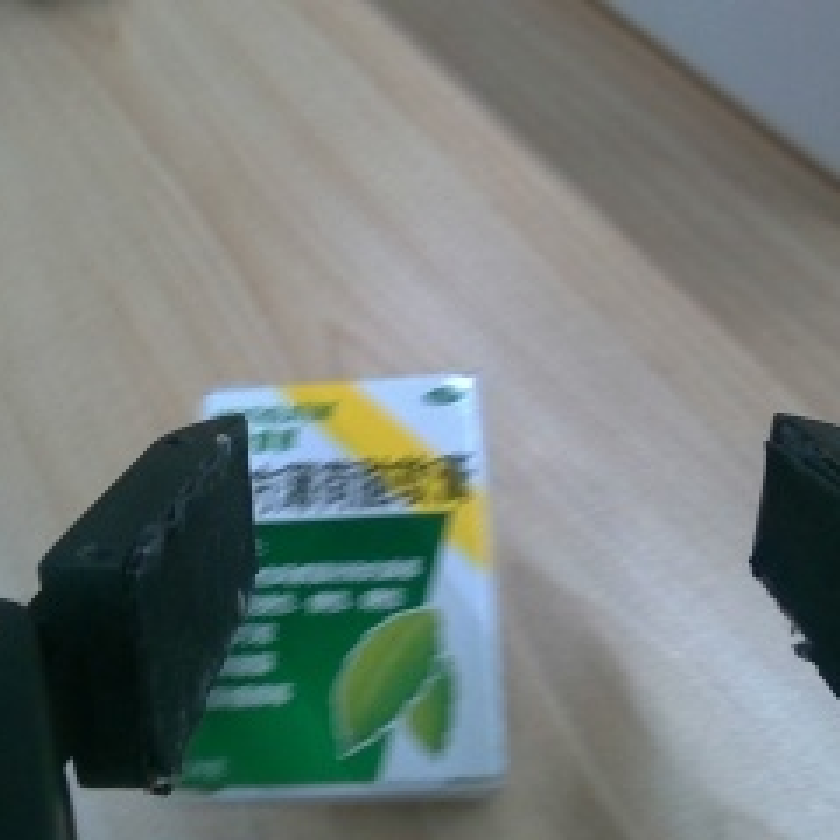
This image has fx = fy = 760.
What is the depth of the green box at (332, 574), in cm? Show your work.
Real span ≈ 6.2 cm
Opposite edges: (322, 384), (344, 796)
Span in pixels = √((344 - 322)² + (796 - 384)²) = 413 px
Distance from the camera = focal length · real span / span in pixels = 760 · 6.2 / 413 = 11.4 cm
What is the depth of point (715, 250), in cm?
19.2
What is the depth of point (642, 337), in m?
0.18
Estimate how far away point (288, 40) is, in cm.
24.0
